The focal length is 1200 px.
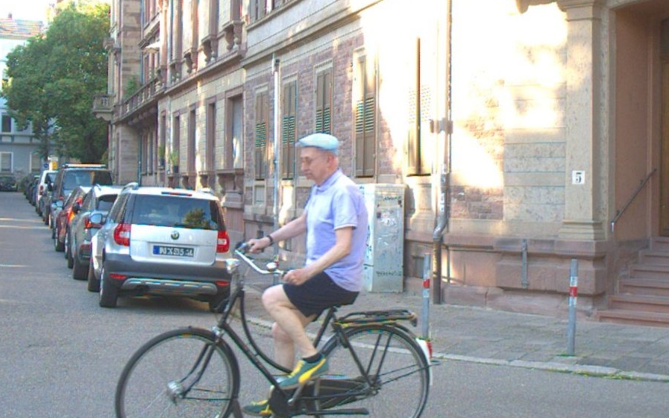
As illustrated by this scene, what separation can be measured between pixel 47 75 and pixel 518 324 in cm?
6592

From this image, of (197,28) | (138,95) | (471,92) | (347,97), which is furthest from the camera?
(138,95)

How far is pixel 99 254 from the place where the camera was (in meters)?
18.5

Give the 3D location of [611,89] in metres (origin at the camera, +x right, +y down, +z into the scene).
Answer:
(3.54, -1.45, 15.47)

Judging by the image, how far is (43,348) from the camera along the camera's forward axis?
1146 centimetres

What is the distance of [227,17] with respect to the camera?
1326 inches

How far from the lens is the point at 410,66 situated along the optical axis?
19014 mm

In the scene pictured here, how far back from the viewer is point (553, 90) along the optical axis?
52.3 feet

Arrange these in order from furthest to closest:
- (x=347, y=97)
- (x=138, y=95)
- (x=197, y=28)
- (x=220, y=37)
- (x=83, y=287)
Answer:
(x=138, y=95) > (x=197, y=28) > (x=220, y=37) > (x=347, y=97) > (x=83, y=287)

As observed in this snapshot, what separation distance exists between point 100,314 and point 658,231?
7549 millimetres

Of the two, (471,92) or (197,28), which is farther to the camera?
(197,28)

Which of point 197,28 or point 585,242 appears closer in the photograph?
point 585,242

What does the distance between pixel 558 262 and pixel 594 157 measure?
1.42m

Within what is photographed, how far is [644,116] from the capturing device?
16.2 metres

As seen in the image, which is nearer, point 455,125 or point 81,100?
point 455,125

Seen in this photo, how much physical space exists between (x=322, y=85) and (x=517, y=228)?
27.6ft

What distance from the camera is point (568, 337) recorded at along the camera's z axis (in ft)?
44.9

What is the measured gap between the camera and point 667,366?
11940mm

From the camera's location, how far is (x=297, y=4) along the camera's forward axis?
26160 millimetres

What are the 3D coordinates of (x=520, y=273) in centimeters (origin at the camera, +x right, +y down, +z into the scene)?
(249, 82, 1626)

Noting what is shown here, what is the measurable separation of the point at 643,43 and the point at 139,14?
5033 cm

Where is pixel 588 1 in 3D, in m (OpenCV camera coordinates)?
(3.24, -2.52, 15.43)

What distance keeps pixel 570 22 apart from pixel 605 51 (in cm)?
58
